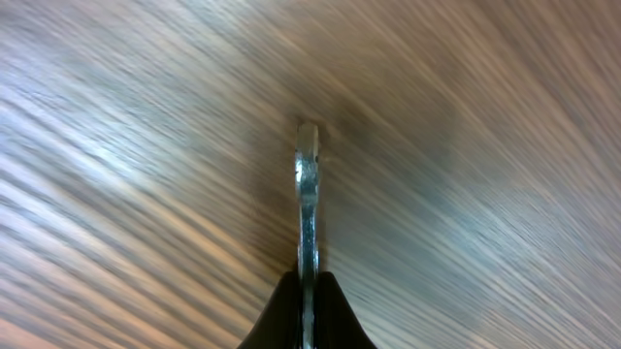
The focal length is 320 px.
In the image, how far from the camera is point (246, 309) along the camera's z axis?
104 mm

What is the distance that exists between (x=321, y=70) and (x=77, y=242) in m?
0.084

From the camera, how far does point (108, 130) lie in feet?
0.257

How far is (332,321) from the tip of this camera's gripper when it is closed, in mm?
33

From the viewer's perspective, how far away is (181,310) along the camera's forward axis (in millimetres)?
102

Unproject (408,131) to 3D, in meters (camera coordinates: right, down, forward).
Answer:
(0.027, -0.012, 0.085)

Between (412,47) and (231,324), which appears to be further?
(231,324)

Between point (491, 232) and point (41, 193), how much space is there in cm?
13.2

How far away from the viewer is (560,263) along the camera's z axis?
0.356 ft

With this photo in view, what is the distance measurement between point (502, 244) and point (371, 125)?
0.204 ft

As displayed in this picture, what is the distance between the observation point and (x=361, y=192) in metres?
0.091

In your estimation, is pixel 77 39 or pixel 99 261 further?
pixel 99 261

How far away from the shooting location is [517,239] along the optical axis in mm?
103

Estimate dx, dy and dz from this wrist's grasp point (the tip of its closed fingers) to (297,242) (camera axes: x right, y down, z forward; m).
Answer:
(-0.003, -0.013, 0.000)

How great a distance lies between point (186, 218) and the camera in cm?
9.0

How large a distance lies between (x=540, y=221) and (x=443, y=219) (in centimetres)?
3.3

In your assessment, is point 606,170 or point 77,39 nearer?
point 77,39

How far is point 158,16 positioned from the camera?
0.070 metres

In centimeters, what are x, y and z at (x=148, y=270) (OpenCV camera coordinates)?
(-4.9, 2.9, 9.5)

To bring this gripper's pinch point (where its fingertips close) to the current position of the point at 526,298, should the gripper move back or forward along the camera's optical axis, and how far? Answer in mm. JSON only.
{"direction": "forward", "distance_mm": 18}

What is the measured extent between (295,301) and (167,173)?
0.154 feet

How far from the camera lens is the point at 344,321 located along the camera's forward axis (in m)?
0.063

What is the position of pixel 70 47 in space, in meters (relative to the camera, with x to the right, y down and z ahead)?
(-0.055, -0.029, 0.071)

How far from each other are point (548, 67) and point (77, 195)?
0.130m

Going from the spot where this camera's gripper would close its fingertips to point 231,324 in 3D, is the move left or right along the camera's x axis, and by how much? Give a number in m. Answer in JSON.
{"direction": "left", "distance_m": 0.026}
